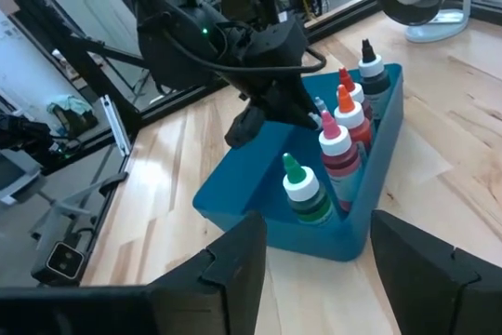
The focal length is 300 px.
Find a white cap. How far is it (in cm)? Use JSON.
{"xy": [300, 191], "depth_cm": 24.2}
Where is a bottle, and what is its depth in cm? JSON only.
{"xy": [341, 159], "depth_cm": 27.3}
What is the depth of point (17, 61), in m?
3.275
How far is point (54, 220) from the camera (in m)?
2.265
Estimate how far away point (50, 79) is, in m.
3.491
